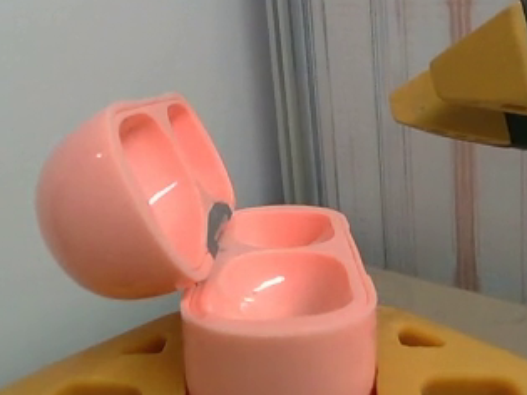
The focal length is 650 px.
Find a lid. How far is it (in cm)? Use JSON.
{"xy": [122, 198], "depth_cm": 6.4}
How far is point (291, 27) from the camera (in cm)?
92.6
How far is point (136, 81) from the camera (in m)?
0.810
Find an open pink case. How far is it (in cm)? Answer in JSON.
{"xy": [278, 367], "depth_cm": 6.1}
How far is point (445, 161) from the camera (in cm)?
83.5
